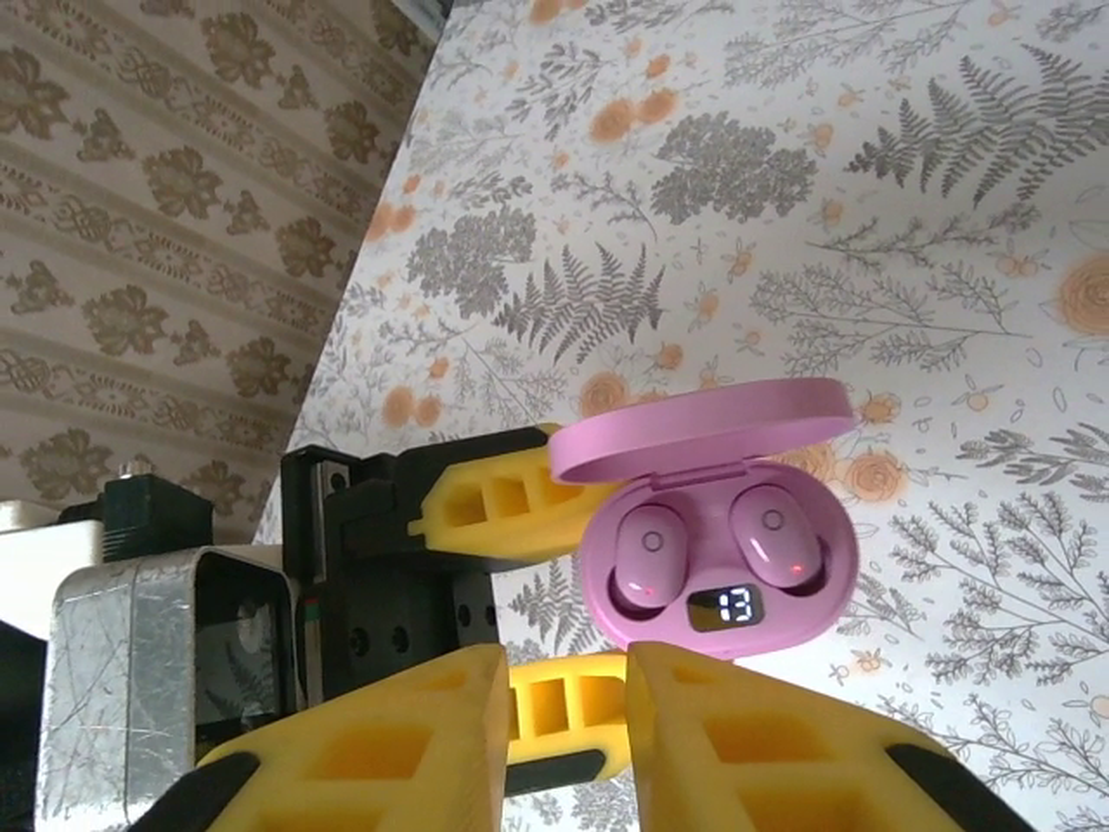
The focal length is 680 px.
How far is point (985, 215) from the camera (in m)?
0.374
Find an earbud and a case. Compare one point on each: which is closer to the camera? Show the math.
Earbud: at (771, 529), depth: about 13.7 cm
Case: at (725, 432), depth: about 11.6 cm
Compare the depths: 11.6 < 13.7
Closer: case
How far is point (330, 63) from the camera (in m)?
0.720
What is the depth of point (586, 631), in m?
0.446
